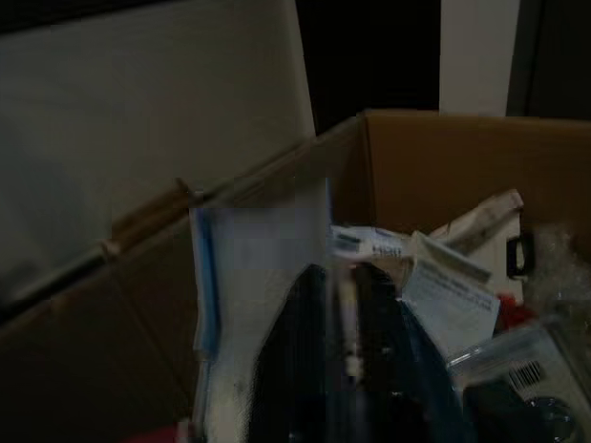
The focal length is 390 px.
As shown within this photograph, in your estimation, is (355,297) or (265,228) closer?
(355,297)

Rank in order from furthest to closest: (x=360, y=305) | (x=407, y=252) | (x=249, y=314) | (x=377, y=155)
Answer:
1. (x=377, y=155)
2. (x=407, y=252)
3. (x=249, y=314)
4. (x=360, y=305)

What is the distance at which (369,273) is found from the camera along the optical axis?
97 millimetres

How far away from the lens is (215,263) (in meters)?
0.137

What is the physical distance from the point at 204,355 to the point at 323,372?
0.070 metres

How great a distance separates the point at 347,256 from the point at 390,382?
0.242 meters

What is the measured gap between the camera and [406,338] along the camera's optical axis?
76 millimetres

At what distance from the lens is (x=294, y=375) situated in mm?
67

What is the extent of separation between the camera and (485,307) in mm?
211

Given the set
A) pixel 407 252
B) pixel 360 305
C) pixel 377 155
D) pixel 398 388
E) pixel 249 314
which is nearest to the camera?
pixel 398 388

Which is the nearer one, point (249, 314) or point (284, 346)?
point (284, 346)

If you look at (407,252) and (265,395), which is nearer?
(265,395)

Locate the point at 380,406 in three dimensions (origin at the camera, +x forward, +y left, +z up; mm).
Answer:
(66, -15, -32)

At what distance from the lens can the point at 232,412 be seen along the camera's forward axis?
0.109 meters

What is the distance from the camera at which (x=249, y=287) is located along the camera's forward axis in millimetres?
134

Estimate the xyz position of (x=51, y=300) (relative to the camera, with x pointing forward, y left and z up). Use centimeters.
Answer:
(21.5, 13.7, -4.4)

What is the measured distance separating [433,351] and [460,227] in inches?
10.77

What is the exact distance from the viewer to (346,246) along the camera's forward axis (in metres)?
0.313

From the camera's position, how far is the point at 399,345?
74 millimetres

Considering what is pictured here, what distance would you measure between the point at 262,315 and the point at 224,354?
17mm

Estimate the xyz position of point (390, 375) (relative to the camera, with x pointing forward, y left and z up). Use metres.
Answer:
(0.067, -0.017, -0.027)

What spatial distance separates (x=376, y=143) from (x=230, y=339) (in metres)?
0.332

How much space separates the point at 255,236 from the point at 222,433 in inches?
2.47
